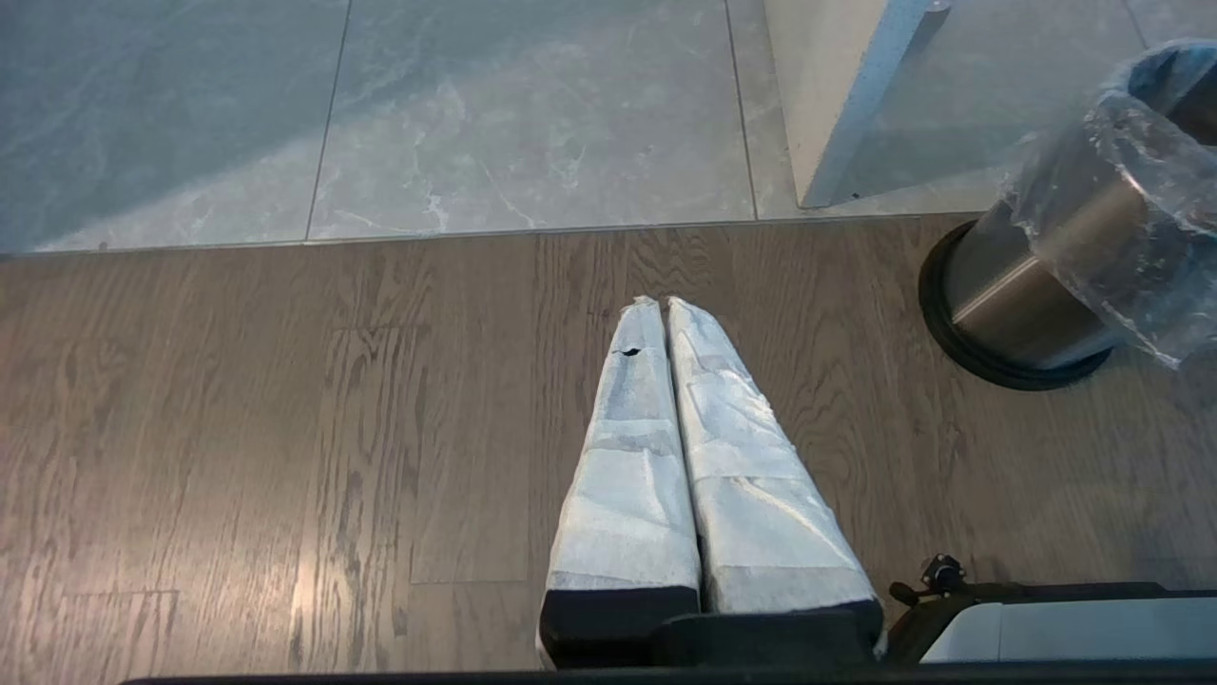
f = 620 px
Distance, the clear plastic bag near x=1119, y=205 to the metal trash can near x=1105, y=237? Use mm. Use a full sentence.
The estimated distance from the metal trash can near x=1105, y=237 to the clear plastic bag near x=1119, y=205 is 32 millimeters.

